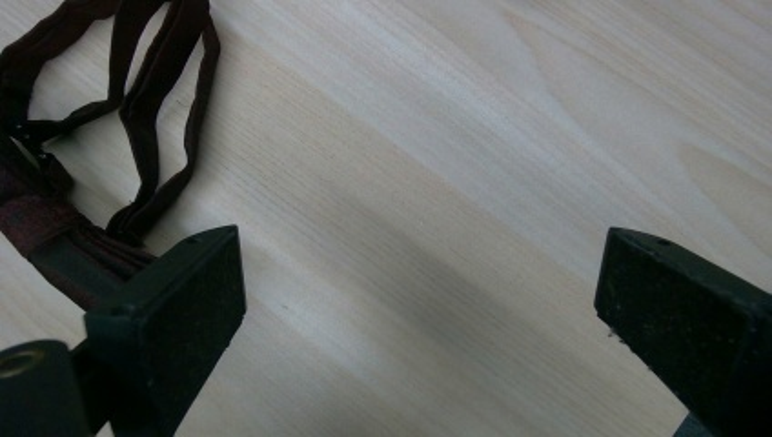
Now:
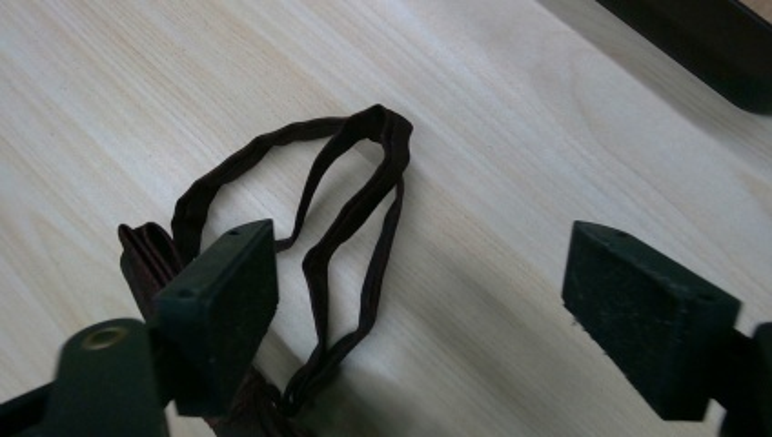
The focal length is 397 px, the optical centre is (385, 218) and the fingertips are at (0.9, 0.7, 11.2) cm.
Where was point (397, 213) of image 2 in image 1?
[211, 68]
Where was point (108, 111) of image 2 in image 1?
out of view
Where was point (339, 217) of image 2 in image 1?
[143, 68]
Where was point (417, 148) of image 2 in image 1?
[226, 8]
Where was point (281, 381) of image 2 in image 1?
[101, 219]
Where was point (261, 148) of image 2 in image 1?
[75, 16]
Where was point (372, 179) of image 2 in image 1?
[163, 26]
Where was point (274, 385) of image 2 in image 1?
[94, 222]
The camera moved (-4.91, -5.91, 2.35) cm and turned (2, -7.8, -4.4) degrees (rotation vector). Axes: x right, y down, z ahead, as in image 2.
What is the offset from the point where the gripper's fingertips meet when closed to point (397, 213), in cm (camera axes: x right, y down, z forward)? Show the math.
Same point in image 1: (211, 68)
Lens distortion: small
Corrected for the turn = (211, 68) rotated by (-2, 7.8, 4.4) degrees = (284, 80)
Shift in y = 80 - 213 = -133 px
Pixels from centre = 80 - 218 = -138 px
Depth = (focal length · move down - pixels from centre · move ahead) / shift = (397 · (-5.91) - (-138) · 2.35) / (-133) = (-2346.27 - (-324.3)) / (-133) = -2021.97 / (-133) = 15.2 cm
Right of the camera = (x - centre x) · depth / focal length = (397 - 385) · 15.2 / 397 = 0.5 cm
Down from the camera = (y - centre y) · depth / focal length = (213 - 218) · 15.2 / 397 = -0.2 cm
From the fingertips = (right, down, depth) - fingertips = (0.5, -0.2, 15.2) - (0.9, 0.7, 11.2) = (-0.4, -0.9, 4.0) cm
Would the fingertips close on that exact spot? no
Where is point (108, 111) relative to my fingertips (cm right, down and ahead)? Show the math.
Same point in image 1: out of view, so can't triangulate
Depth by eye ≈ 17.0 cm
Right of the camera = (x - centre x) · depth / focal length = (108 - 385) · 17.0 / 397 = -11.9 cm
Down from the camera = (y - centre y) · depth / focal length = (111 - 218) · 17.0 / 397 = -4.6 cm
From the fingertips = (right, down, depth) - fingertips = (-11.9, -4.6, 17.0) - (0.9, 0.7, 11.2) = (-12.8, -5.3, 5.8) cm
Would the fingertips close on that exact spot? no
